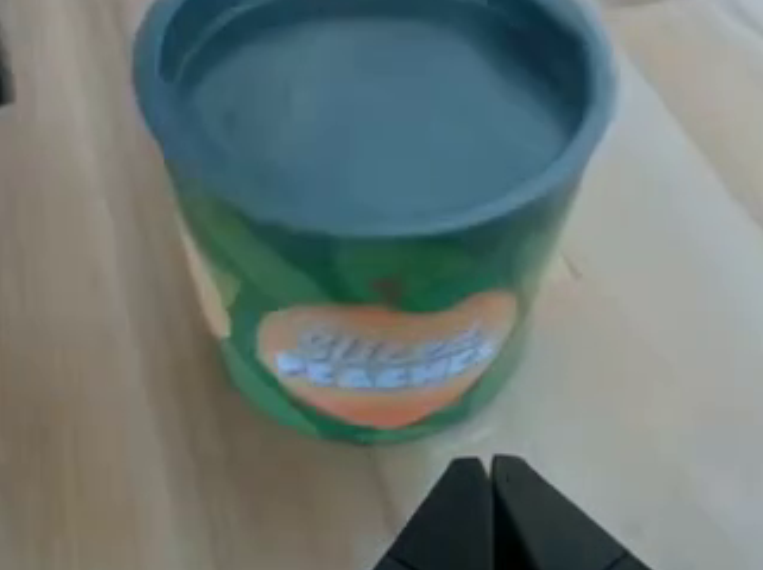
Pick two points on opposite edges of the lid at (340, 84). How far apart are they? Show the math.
Physical size ≈ 6.5 cm
Edge pixels: (136, 84), (612, 84)
Apparent size = 612 - 136 = 476 px
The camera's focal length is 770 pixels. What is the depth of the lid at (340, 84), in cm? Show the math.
Depth = focal length · physical size / apparent size = 770 · 6.5 / 476 = 10.5 cm
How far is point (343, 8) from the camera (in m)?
0.12
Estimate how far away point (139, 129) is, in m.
0.18
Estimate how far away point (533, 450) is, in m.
0.14
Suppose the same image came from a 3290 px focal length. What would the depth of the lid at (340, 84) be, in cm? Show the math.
Depth = focal length · physical size / apparent size = 3290 · 6.5 / 476 = 44.9 cm
